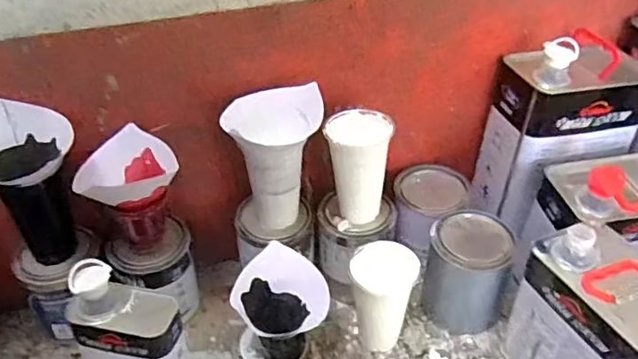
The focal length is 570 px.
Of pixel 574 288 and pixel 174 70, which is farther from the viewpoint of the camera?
pixel 174 70

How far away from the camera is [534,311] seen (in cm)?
67.2

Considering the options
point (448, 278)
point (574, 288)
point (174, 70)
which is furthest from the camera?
point (448, 278)

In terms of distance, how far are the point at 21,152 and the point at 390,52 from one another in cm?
46.1

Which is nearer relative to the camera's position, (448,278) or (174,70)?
(174,70)

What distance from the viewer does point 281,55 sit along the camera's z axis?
707 mm

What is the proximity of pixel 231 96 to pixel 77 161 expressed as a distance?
0.205 meters

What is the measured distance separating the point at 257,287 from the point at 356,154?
0.209 meters

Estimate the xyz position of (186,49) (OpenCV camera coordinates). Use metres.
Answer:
(-0.157, -0.153, 0.668)

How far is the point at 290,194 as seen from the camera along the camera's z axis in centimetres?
73.5

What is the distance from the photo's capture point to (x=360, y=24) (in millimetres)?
703

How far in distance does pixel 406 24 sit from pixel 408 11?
0.017m

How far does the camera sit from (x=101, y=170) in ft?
2.244

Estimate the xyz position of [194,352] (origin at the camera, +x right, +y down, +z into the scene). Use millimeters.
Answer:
(-169, 232, 756)

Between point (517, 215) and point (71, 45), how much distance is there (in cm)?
61.4

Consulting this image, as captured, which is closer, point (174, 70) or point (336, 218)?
point (174, 70)

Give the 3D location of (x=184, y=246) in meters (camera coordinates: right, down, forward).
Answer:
(-0.182, 0.091, 0.757)

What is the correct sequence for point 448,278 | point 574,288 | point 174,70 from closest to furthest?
point 574,288 < point 174,70 < point 448,278

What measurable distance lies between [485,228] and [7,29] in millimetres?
601

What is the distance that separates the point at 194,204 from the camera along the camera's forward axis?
817 mm

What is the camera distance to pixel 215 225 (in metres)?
0.841

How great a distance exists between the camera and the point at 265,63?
707 mm

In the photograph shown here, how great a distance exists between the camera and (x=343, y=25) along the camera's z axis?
0.701 metres
